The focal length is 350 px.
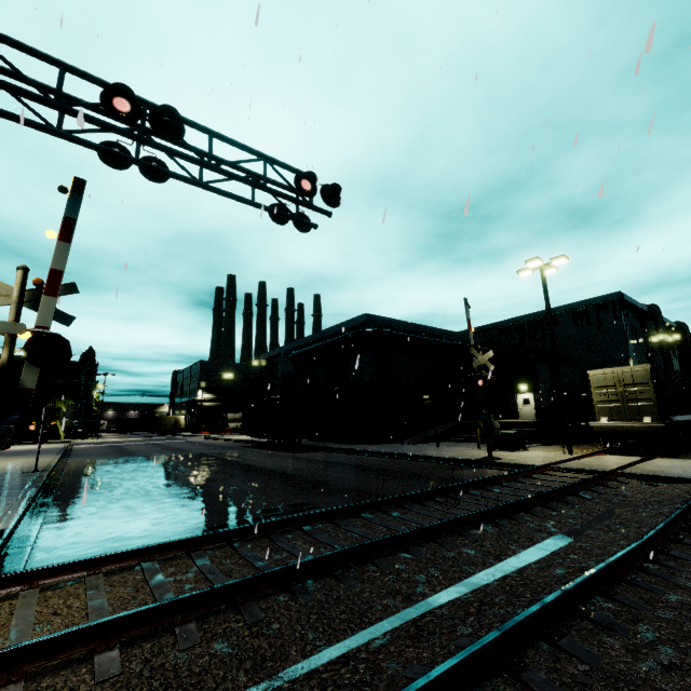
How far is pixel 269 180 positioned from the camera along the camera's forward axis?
32.4 ft

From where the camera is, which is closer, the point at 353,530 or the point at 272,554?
the point at 272,554

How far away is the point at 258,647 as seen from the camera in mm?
3383

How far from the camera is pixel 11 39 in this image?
6.14m

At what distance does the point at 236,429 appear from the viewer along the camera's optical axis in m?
56.1

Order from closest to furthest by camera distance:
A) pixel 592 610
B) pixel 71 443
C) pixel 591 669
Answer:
1. pixel 591 669
2. pixel 592 610
3. pixel 71 443

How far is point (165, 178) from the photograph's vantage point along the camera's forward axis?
28.1ft

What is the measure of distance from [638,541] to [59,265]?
1173 cm

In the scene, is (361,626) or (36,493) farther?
(36,493)

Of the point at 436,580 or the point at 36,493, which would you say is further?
the point at 36,493

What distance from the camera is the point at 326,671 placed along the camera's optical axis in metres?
3.07

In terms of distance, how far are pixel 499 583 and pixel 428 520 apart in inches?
106

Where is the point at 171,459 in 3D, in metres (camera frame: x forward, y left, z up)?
(21.98, 11.10, -7.25)

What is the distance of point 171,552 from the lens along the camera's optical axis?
215 inches

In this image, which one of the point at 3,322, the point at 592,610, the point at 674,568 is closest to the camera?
the point at 592,610

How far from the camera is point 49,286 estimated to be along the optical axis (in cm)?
727

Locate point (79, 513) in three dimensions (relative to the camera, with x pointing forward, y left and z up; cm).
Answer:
(898, 691, -436)

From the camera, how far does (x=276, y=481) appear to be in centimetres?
1308

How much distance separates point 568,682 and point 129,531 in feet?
26.1

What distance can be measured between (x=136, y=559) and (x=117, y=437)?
227 feet

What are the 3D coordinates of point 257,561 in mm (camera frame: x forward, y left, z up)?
(5246, 1336, -3287)

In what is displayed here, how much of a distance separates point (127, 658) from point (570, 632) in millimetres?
4205

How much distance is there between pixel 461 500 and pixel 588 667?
242 inches
